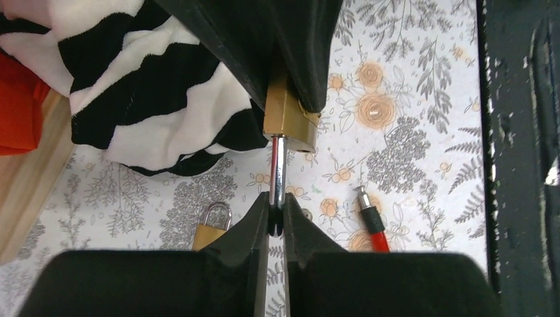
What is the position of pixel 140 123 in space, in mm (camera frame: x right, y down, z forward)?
(-123, -33, 246)

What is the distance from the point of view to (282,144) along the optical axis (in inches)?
4.66

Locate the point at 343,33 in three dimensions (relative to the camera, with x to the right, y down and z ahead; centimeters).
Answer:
(7.2, -14.8, 32.7)

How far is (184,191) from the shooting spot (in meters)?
0.321

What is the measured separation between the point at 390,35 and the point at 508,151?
0.174 metres

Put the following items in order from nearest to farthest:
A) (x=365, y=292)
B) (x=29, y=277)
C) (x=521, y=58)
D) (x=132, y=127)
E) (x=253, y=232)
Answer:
(x=365, y=292) < (x=253, y=232) < (x=132, y=127) < (x=521, y=58) < (x=29, y=277)

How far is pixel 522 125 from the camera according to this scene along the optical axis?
0.288m

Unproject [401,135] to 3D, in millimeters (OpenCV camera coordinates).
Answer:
(128, -28, 302)

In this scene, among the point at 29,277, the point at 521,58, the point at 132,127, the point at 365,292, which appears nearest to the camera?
the point at 365,292

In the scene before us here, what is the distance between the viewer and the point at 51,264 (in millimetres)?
33

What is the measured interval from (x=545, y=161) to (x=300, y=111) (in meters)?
0.300

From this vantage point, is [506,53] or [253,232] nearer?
[253,232]

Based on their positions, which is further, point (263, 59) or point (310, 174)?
point (310, 174)

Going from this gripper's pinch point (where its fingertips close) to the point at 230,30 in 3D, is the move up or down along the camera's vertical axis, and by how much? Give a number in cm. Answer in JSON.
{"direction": "up", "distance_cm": 6.3}

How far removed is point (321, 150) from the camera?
0.309 m

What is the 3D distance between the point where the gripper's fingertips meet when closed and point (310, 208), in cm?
15.9

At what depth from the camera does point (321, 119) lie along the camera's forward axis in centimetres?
31.5

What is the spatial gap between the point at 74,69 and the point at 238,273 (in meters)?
0.290

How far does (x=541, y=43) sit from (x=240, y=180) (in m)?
0.351

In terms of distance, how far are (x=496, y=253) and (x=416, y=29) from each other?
0.250 meters

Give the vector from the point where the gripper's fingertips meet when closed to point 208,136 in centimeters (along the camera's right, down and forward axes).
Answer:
(-6.5, -4.2, 11.3)

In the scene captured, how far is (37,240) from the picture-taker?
33.3cm

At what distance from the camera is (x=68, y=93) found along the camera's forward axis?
27.1 centimetres

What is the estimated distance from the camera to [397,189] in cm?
29.4

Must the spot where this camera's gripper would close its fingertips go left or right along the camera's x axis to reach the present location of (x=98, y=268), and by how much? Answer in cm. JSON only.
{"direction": "left", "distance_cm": 1.9}

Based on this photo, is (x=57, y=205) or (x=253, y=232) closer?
(x=253, y=232)

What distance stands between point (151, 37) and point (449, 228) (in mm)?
339
